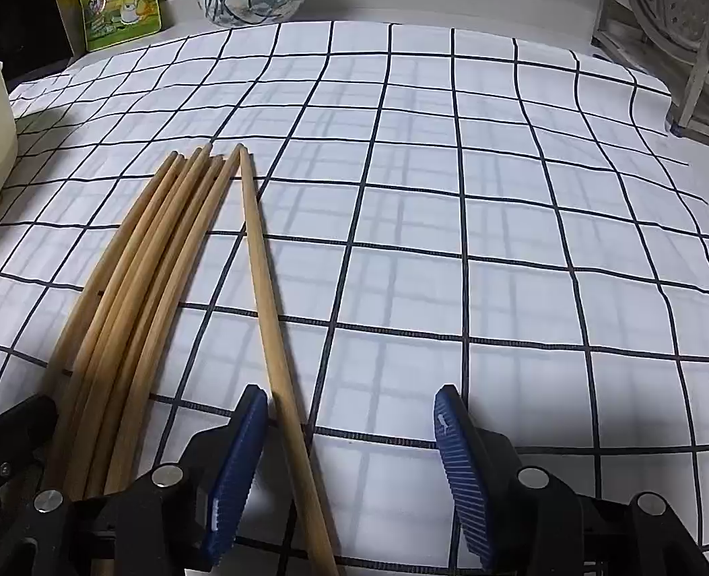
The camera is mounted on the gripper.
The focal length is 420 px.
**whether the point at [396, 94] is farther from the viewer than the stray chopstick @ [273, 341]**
yep

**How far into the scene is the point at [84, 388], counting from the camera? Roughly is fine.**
approximately 13 cm

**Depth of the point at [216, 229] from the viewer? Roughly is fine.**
approximately 18 cm

